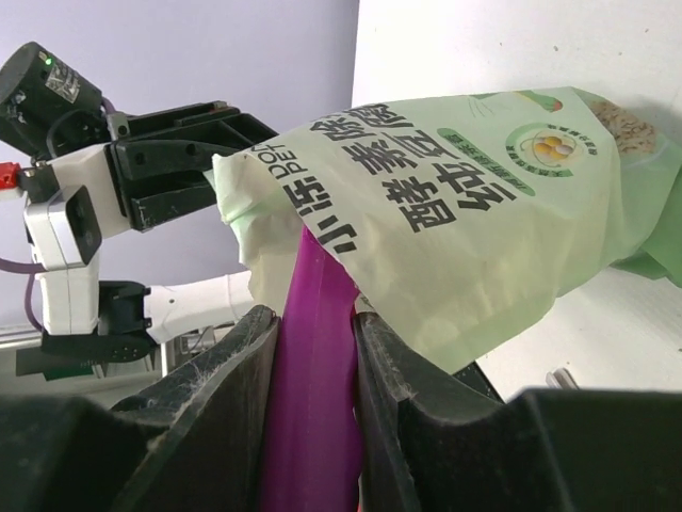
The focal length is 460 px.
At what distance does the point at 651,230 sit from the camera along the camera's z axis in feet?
0.756

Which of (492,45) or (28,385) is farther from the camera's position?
(28,385)

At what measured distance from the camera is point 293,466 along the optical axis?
90 millimetres

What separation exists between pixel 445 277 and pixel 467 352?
1.07 inches

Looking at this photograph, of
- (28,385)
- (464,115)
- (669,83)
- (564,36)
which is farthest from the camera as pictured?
(28,385)

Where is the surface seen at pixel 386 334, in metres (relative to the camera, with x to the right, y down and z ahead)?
(0.011, 0.019, 0.113)

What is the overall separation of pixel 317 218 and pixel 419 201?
0.040 m

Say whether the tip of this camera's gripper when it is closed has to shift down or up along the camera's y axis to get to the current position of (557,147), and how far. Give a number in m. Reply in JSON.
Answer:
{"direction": "up", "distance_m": 0.067}

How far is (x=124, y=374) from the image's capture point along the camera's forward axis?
310.7 cm

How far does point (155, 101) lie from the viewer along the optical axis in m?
0.720

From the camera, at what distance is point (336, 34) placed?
2.444 feet

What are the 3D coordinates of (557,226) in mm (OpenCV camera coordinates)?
(82, -11, 178)

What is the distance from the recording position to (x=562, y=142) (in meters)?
0.215

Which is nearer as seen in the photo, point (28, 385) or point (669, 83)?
point (669, 83)

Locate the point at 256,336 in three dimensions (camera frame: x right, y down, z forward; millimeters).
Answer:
(-20, 19, 109)

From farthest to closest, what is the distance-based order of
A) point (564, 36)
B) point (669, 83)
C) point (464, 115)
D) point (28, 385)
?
point (28, 385) > point (564, 36) > point (669, 83) > point (464, 115)

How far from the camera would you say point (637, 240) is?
8.95 inches

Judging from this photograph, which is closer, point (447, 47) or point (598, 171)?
point (598, 171)

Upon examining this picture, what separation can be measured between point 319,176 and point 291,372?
0.079m

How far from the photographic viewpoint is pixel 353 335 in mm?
122

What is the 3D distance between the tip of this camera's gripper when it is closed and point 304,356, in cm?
4.0

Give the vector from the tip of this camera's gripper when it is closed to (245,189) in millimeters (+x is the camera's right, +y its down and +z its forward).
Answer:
(-28, -43, 23)

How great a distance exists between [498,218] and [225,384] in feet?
0.409

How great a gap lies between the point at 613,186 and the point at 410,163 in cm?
10.1

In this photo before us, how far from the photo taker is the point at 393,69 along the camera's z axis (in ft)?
1.918

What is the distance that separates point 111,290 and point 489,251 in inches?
22.11

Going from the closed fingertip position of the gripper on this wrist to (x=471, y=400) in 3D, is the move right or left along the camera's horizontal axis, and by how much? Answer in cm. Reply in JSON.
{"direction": "right", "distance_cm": 2.9}
